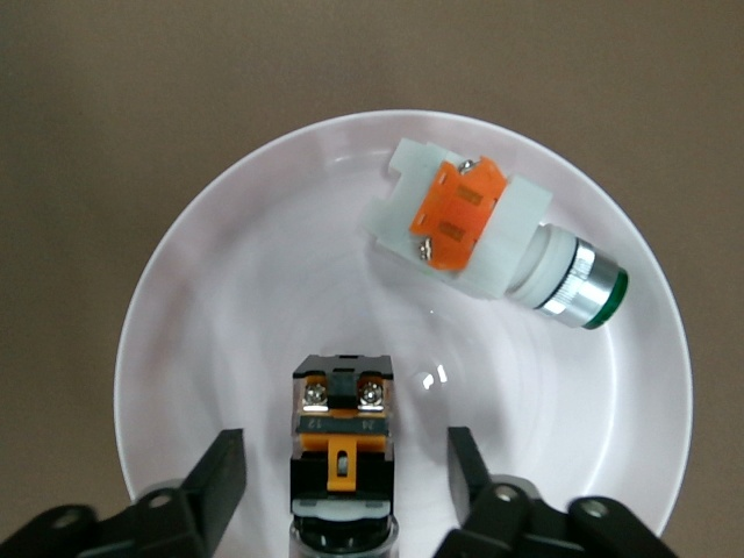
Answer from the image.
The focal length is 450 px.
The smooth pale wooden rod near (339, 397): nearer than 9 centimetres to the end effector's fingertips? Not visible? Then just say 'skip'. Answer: skip
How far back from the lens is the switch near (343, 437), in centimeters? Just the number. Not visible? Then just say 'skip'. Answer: 12.8
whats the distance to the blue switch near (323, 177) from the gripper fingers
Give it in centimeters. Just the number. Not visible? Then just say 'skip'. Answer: skip
